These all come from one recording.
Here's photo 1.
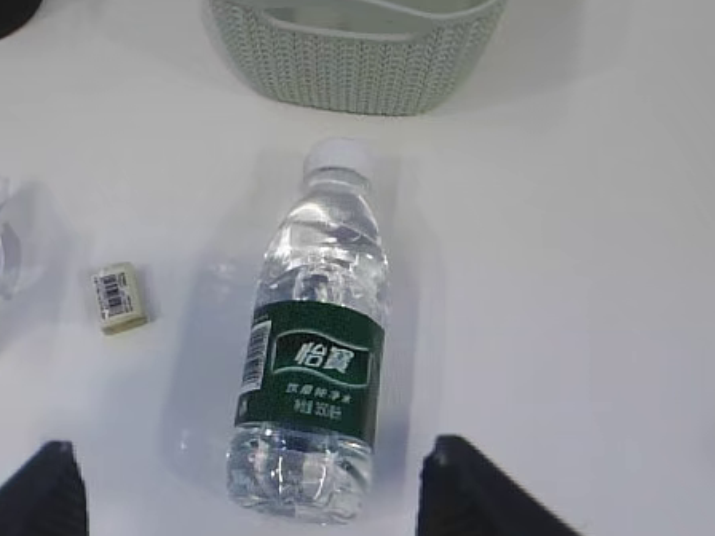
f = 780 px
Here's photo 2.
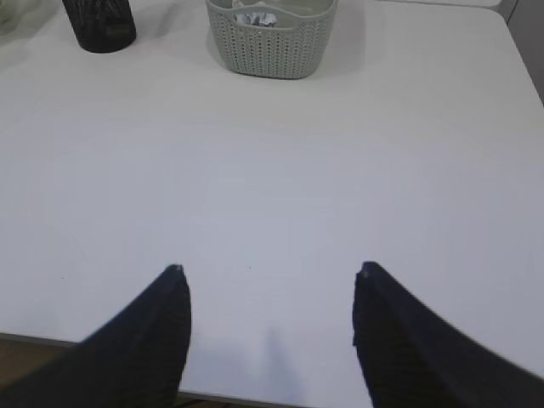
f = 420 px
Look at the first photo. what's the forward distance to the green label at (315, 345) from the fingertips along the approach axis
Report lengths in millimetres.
183 millimetres.
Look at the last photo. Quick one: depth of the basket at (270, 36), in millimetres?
476 millimetres.
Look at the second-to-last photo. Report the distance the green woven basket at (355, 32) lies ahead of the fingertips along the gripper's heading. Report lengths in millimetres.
273 millimetres.
